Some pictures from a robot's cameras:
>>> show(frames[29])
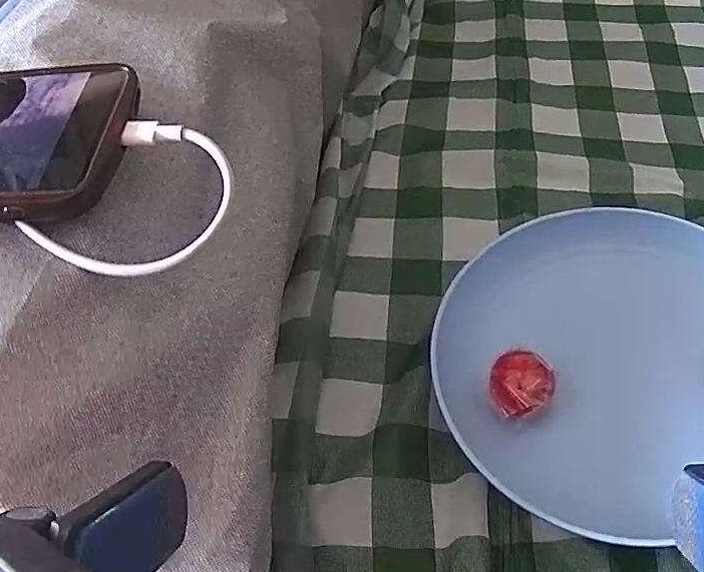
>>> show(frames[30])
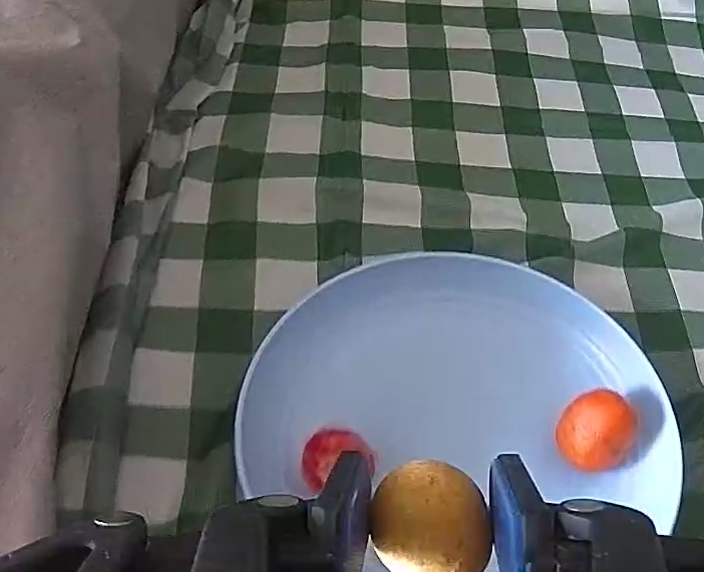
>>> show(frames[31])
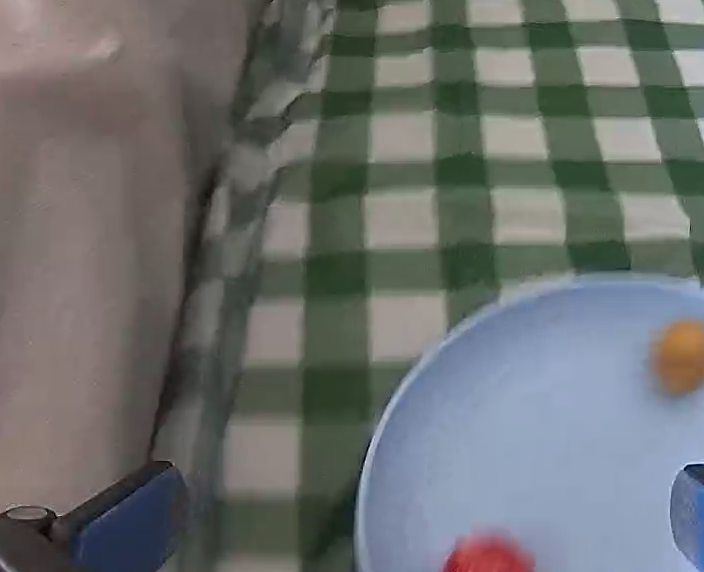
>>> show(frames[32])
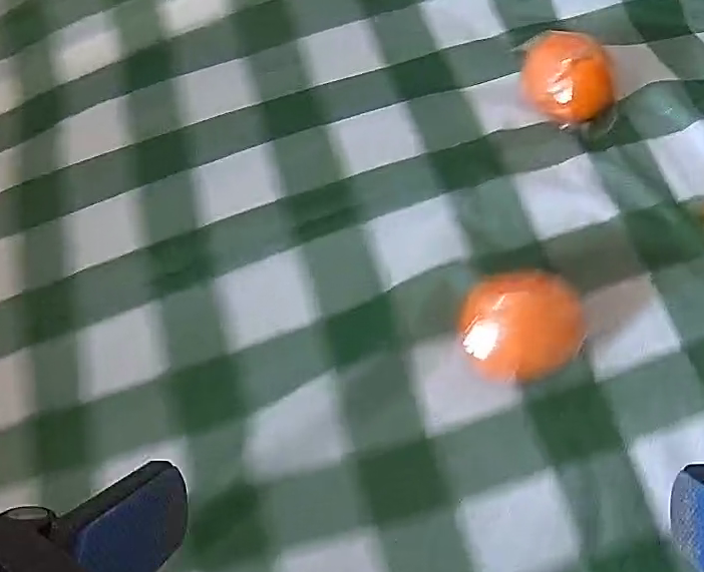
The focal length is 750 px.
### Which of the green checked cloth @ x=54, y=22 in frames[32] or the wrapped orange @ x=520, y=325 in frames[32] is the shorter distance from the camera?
the wrapped orange

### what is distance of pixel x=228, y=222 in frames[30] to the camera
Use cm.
41 cm

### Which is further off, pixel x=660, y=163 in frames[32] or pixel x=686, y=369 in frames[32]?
pixel x=660, y=163 in frames[32]

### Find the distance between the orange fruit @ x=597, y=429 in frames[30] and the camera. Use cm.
31 cm

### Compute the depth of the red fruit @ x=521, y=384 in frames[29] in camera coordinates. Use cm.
33 cm

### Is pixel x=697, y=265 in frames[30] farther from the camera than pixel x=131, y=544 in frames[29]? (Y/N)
Y

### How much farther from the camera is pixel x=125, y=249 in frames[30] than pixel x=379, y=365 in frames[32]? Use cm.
12 cm

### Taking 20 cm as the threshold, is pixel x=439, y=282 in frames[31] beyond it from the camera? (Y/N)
Y

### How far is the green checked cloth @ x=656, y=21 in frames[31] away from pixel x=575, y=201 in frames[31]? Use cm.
17 cm

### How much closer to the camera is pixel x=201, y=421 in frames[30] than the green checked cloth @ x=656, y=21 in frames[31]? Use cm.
9 cm

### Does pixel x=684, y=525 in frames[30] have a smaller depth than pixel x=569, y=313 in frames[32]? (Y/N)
N

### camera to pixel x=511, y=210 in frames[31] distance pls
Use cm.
34 cm

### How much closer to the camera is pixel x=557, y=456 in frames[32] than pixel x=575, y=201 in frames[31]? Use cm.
11 cm

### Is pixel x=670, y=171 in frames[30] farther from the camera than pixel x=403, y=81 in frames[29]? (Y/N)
N

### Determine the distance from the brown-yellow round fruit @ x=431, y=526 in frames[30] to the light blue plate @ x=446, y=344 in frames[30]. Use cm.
24 cm

